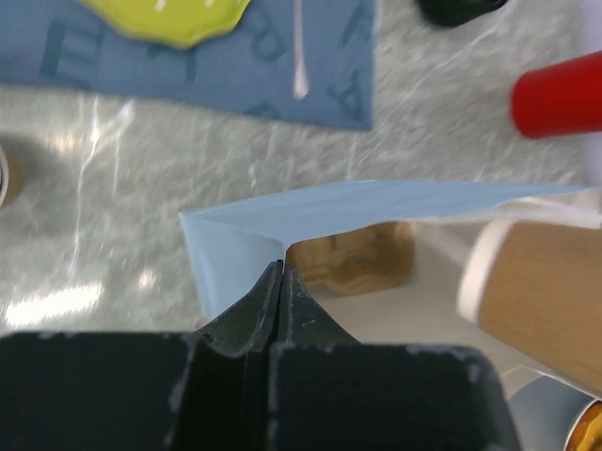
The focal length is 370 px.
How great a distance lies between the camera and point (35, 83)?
322mm

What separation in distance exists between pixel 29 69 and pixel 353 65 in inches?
13.04

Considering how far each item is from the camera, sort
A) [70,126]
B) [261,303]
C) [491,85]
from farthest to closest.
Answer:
[491,85]
[70,126]
[261,303]

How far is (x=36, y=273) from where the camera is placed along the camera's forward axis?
1.121 ft

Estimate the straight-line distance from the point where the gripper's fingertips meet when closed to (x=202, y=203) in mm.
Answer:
268

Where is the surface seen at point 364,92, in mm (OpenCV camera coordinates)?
(80, -168, 454)

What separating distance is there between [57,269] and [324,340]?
14.25 inches

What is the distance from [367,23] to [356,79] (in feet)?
0.227

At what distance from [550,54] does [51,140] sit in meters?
0.704

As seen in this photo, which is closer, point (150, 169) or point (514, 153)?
point (150, 169)

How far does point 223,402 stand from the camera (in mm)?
49

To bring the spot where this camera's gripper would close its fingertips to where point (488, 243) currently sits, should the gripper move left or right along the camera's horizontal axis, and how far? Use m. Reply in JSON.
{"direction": "right", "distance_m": 0.101}

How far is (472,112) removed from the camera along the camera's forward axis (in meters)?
0.530

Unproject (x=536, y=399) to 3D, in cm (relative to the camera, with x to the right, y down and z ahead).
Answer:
(42.1, 30.6, 64.8)

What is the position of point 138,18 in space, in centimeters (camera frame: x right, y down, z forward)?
(-15.1, -19.7, 34.1)

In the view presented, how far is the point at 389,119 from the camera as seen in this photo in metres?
0.475

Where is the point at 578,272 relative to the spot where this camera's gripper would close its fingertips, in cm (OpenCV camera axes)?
(12.5, 0.1, 0.6)

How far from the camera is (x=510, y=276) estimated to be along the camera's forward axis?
0.173m

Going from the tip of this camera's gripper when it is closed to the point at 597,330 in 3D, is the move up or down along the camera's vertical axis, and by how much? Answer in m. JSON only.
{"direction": "down", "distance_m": 0.023}

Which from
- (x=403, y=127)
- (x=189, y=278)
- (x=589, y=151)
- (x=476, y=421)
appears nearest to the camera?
(x=476, y=421)

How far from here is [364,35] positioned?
1.458ft

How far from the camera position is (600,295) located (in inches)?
5.80

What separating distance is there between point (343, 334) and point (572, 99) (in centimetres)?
56.9

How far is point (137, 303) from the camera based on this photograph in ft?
1.247

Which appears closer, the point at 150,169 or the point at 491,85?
the point at 150,169

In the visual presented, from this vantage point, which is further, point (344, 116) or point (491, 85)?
point (491, 85)

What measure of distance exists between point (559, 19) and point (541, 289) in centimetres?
63.2
